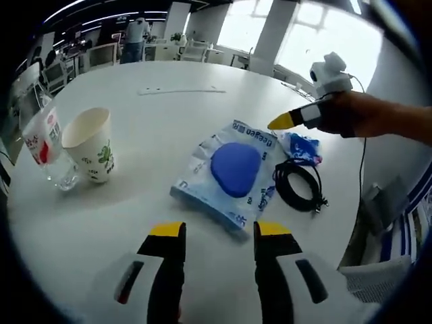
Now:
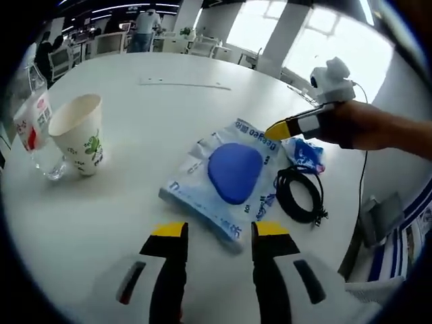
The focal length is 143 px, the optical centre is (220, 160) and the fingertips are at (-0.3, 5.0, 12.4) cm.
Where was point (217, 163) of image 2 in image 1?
[218, 161]
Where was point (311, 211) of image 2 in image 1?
[310, 199]
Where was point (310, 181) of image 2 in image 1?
[307, 173]
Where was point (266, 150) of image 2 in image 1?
[263, 147]
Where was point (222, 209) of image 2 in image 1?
[227, 202]
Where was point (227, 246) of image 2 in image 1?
[233, 235]
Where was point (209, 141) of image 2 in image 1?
[210, 143]
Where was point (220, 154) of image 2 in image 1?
[221, 153]
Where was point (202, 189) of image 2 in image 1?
[207, 185]
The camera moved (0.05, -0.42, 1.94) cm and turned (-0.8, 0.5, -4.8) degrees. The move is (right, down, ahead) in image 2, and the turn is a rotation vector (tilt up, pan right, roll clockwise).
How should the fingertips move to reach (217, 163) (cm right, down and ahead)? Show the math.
Match in image 1: (218, 161)
Lens distortion: small
With the camera's turn undone = (218, 161) rotated by (0.8, -0.5, 4.8) degrees = (217, 159)
Parallax in y = 159 - 163 = -4 px, too small to triangulate
Estimated depth: about 18.5 cm
Right of the camera = (x - centre x) * depth / focal length = (217 - 220) * 18.5 / 143 = -0.4 cm
Down from the camera = (y - centre y) * depth / focal length = (163 - 160) * 18.5 / 143 = 0.4 cm
From the fingertips = (right, down, depth) - fingertips = (-0.4, 0.4, 18.5) - (-0.3, 5.0, 12.4) = (-0.1, -4.6, 6.1) cm
Between the fingers? no
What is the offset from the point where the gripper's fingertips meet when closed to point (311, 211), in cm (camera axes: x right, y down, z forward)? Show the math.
Match in image 1: (310, 199)
Lens distortion: too large to triangulate
Estimated depth: about 18.7 cm
Right of the camera: about 14.9 cm
Down from the camera: about 8.3 cm
From the fingertips = (right, down, depth) - fingertips = (14.9, 8.3, 18.7) - (-0.3, 5.0, 12.4) = (15.2, 3.3, 6.3) cm
Between the fingers? no
